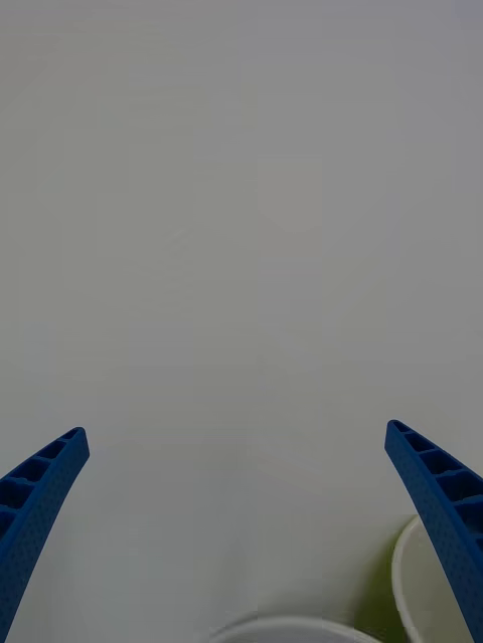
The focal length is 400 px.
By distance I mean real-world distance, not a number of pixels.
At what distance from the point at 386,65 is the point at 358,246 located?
0.473 feet

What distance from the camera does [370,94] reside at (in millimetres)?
290

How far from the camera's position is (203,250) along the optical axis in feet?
0.796

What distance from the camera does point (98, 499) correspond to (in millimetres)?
217

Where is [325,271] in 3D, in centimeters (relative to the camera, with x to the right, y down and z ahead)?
(5.9, -3.6, 27.2)

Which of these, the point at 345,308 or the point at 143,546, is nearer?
the point at 143,546

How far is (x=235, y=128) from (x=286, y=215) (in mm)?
64

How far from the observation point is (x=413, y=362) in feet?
1.006

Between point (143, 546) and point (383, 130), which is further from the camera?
point (383, 130)

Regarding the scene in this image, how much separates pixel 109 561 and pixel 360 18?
401 millimetres

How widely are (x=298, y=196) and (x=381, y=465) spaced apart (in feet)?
0.687

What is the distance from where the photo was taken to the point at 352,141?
28.2 cm

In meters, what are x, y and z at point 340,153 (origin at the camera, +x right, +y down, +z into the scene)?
(0.071, -0.121, 0.278)

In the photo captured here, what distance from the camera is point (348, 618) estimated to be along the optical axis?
0.953ft

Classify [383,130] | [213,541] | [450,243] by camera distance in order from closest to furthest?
[213,541] < [383,130] < [450,243]

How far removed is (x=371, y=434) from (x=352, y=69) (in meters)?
0.269

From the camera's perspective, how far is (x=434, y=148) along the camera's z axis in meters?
0.309

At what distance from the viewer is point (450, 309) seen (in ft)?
1.039

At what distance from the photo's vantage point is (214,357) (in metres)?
0.243

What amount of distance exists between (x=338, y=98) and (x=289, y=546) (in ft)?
1.043

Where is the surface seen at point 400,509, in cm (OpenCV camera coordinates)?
(12.7, 14.7, 31.0)

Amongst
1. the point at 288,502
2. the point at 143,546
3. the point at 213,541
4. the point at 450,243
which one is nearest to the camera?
the point at 143,546

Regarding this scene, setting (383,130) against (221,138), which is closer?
(221,138)
